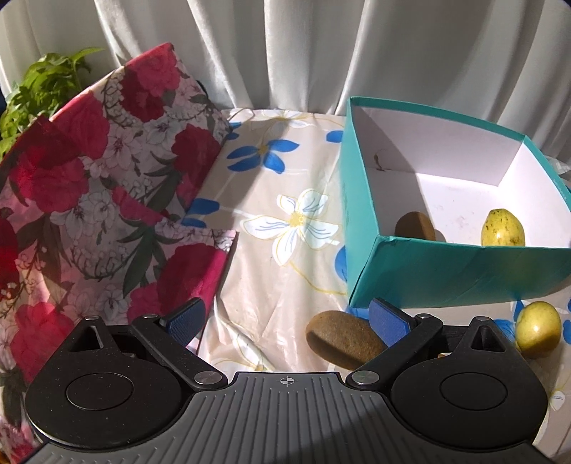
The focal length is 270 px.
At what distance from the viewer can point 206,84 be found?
1.456ft

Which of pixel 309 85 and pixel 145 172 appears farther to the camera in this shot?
pixel 309 85

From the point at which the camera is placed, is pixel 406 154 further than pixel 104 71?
No

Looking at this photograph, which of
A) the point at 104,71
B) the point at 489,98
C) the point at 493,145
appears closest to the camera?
the point at 493,145

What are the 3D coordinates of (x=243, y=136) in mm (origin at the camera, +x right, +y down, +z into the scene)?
(-70, -164, 416)

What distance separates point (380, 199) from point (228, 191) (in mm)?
194

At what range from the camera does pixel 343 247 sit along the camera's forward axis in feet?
0.912

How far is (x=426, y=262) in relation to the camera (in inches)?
6.44

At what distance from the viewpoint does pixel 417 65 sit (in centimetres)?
34.3

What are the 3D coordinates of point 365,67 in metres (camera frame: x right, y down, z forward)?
(0.129, -0.272, 0.356)

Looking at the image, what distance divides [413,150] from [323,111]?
0.666ft

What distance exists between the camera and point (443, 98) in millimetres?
389

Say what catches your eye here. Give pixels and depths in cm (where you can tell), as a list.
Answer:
- red floral box [107, 178]: 23.4 cm
- teal box [446, 271]: 17.1 cm
- yellow guava [503, 228]: 22.9 cm
- green plant [43, 85]
- flowered tablecloth [271, 200]: 32.2 cm
- brown kiwi [415, 225]: 24.4 cm

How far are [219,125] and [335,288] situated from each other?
0.298m

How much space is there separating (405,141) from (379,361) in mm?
317

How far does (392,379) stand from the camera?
0.200ft

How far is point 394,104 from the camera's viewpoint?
10.67 inches

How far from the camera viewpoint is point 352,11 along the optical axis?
287 millimetres
